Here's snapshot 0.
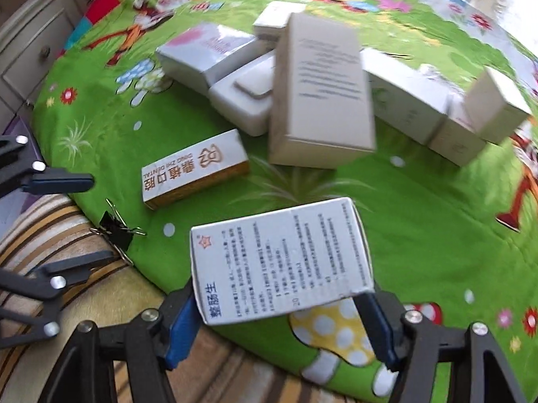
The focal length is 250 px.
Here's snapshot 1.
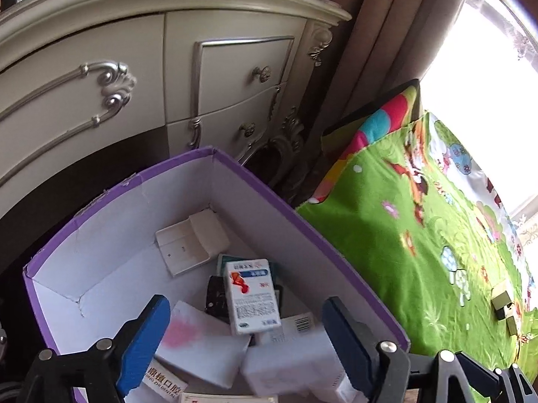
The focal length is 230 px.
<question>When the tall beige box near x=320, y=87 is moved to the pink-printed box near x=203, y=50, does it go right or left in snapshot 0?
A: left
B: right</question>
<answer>A: left</answer>
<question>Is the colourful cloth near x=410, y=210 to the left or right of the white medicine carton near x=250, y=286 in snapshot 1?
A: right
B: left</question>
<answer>A: right</answer>
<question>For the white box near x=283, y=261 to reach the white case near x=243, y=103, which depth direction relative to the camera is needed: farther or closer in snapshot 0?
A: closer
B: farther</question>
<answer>B: farther</answer>
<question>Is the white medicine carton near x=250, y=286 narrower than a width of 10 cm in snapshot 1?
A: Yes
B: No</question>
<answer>A: Yes</answer>
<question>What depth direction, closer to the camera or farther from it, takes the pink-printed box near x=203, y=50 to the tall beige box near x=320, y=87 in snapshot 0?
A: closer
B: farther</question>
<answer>A: closer</answer>
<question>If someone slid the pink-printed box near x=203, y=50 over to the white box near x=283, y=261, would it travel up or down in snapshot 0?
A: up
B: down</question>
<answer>B: down</answer>
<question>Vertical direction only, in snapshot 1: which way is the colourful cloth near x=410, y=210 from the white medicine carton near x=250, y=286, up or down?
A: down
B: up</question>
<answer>B: up</answer>
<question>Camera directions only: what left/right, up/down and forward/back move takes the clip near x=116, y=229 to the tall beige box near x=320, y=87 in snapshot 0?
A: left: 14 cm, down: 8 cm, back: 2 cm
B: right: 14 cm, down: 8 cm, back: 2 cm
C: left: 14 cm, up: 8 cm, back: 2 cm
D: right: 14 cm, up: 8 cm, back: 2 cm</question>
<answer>D: right: 14 cm, up: 8 cm, back: 2 cm</answer>
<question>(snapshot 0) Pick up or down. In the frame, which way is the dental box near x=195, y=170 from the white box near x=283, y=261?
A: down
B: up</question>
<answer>B: up</answer>
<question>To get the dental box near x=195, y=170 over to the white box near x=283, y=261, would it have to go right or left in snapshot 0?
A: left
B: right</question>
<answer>B: right</answer>
